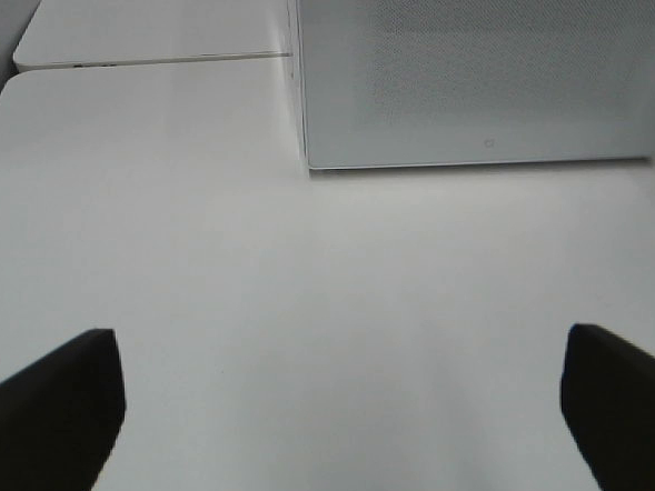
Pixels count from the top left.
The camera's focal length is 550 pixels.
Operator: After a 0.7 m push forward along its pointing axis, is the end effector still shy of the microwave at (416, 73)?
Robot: no
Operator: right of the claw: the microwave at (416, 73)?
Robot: yes
